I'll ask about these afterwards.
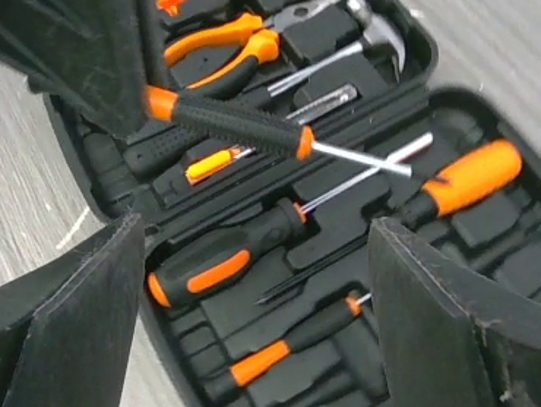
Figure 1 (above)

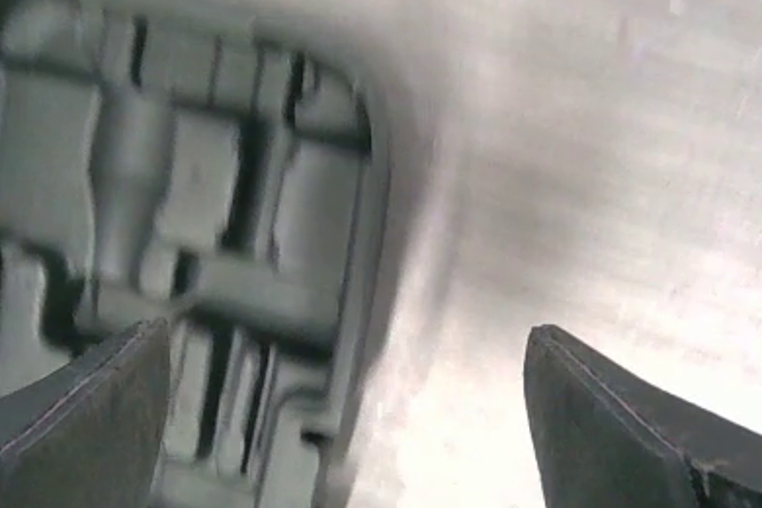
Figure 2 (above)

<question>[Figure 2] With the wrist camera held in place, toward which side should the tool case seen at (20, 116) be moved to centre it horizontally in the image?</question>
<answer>right</answer>
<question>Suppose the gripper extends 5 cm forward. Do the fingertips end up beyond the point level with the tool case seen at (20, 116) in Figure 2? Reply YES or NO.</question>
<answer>NO</answer>
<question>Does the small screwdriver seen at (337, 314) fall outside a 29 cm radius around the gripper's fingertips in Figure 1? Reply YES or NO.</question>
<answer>NO</answer>
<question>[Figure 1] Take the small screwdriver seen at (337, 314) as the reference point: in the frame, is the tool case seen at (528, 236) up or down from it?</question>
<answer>up</answer>
